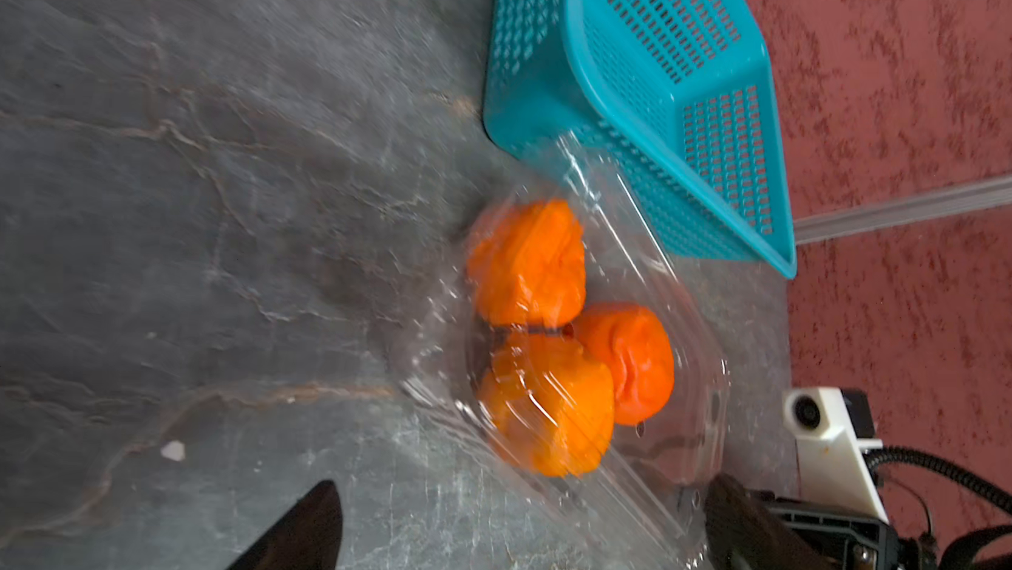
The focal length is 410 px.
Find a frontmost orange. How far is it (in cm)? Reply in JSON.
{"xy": [547, 388], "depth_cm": 19.5}
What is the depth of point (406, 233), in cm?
21.9
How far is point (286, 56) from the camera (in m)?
0.189
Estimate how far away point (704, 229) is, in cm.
32.2
